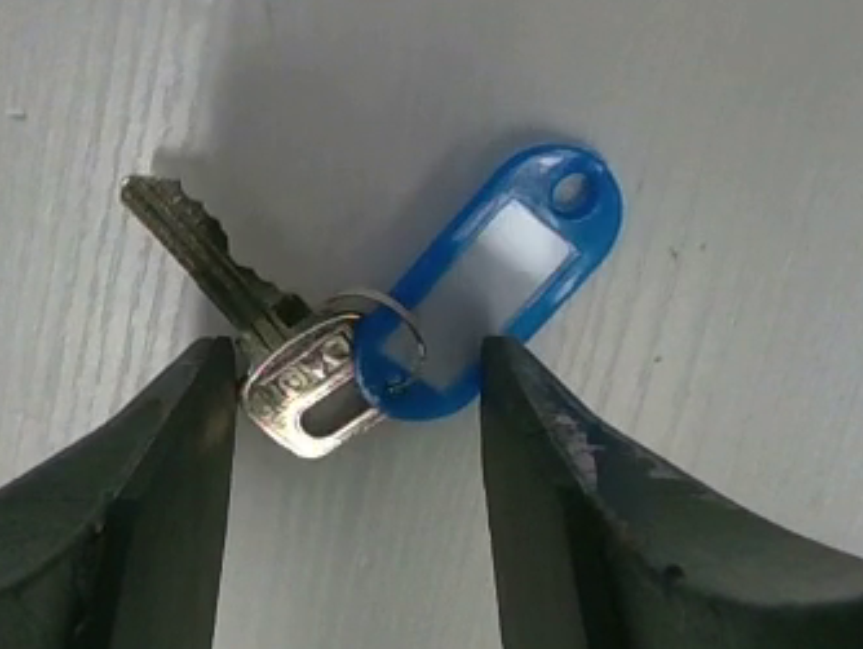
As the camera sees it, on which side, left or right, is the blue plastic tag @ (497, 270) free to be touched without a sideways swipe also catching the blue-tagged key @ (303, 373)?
right

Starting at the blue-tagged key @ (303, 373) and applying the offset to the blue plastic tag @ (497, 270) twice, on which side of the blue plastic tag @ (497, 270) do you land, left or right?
right

